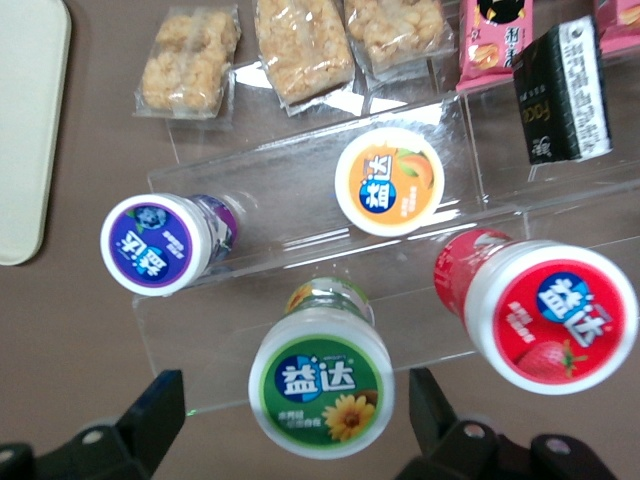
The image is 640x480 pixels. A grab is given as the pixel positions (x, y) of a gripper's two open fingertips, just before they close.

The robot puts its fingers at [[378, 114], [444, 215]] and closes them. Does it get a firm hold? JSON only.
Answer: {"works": true}

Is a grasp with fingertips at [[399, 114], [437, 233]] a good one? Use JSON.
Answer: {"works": true}

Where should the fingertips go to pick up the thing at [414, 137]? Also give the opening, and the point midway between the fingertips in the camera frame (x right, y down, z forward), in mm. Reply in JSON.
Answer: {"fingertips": [[320, 181], [447, 183]], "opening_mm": 73, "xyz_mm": [34, -33, 221]}

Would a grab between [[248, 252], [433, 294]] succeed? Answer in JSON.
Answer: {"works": false, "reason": "slips"}

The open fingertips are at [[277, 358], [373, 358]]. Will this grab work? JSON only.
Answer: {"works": false, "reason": "too_narrow"}

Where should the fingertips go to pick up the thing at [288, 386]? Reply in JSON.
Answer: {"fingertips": [[239, 345], [413, 367]]}

